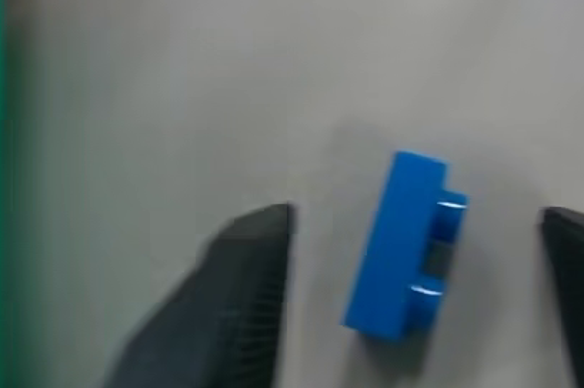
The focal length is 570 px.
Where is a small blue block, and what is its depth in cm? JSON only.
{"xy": [407, 246], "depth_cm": 9.6}
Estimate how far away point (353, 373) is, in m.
0.106
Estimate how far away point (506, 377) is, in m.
0.099
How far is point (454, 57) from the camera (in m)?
0.117
